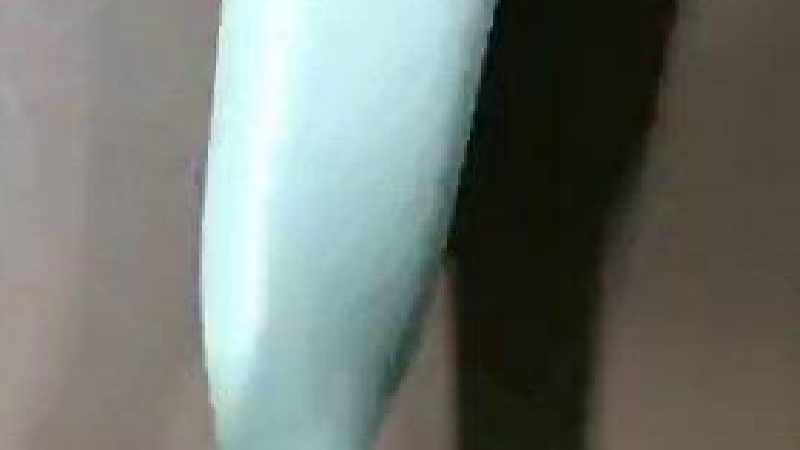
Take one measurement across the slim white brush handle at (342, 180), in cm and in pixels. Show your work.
Physical span ≈ 3.4 cm
Edges: (209, 160), (454, 198)
Apparent span = sqrt((454 - 209)^2 + (198 - 160)^2) = 248 px
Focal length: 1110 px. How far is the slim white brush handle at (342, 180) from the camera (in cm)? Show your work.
Depth = focal length * physical span / apparent span = 1110 * 3.4 / 248 = 15.2 cm
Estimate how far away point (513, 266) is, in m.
0.22
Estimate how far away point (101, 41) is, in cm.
21.3
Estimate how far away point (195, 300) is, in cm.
22.8
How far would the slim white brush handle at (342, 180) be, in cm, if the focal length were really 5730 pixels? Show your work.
Depth = focal length * physical span / apparent span = 5730 * 3.4 / 248 = 78.6 cm
